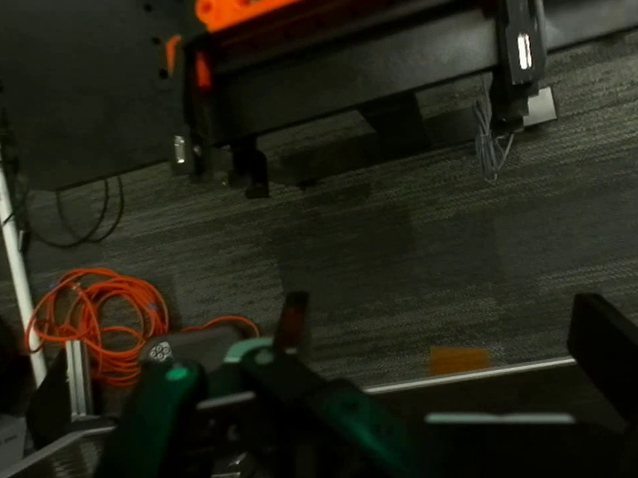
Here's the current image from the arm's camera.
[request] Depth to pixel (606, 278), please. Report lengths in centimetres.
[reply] Roughly 101.8 cm from the viewpoint.
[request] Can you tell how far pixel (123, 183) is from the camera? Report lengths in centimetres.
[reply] It's 138.1 cm away.
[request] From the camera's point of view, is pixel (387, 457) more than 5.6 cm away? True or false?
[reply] True
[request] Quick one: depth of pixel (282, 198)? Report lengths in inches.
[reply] Close to 49.2 in.
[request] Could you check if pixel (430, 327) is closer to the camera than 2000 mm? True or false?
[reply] True
